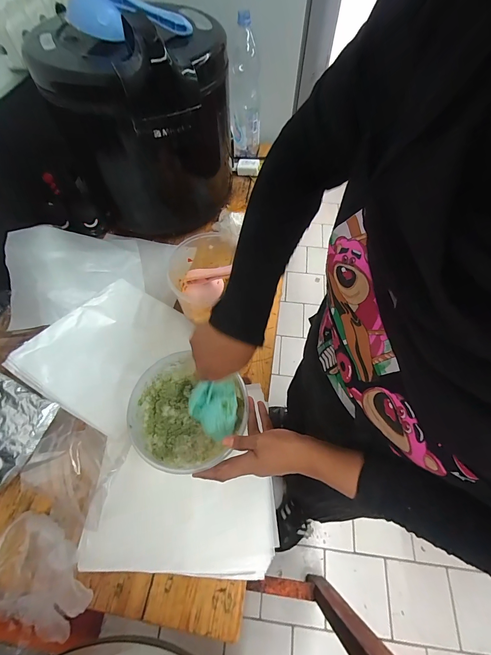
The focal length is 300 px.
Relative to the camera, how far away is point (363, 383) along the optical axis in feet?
0.844

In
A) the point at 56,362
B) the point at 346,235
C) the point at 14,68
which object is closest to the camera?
the point at 346,235

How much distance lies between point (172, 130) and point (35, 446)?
1.881ft

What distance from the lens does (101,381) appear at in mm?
561

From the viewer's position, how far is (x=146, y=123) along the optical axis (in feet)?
1.606

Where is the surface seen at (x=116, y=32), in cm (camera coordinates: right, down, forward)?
(-22.1, -50.7, 50.7)

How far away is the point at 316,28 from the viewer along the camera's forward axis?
762 millimetres

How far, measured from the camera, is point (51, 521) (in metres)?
0.472

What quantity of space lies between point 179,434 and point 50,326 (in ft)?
1.035

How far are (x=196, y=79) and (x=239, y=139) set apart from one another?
42.1 cm

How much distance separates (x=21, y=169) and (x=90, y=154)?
0.484 feet

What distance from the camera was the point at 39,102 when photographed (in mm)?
612

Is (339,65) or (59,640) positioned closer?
(339,65)

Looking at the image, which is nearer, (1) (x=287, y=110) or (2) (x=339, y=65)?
(2) (x=339, y=65)

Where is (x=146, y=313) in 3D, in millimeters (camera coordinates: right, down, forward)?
(-215, -30, 661)

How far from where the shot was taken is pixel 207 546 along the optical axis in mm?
458

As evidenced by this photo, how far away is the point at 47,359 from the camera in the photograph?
1.789 feet

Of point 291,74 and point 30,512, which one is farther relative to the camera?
point 291,74

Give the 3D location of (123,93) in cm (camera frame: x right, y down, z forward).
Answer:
(-19.2, -37.2, 47.1)

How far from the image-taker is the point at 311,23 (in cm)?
73.4

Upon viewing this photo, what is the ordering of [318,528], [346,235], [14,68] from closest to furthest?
[346,235] < [14,68] < [318,528]

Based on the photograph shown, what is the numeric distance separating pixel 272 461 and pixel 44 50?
743mm

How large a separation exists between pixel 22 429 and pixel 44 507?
12.4 centimetres
